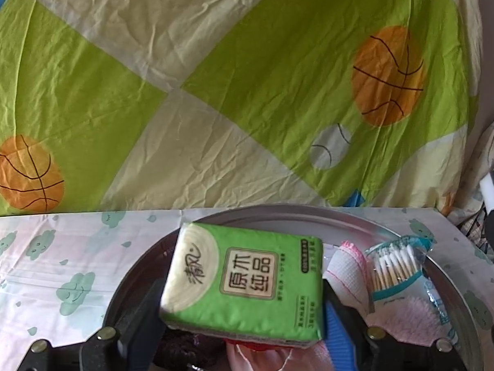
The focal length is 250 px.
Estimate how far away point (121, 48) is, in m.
0.21
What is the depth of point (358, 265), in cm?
18.4
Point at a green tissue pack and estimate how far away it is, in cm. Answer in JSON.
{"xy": [238, 283], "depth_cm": 9.9}
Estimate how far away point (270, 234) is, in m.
0.11
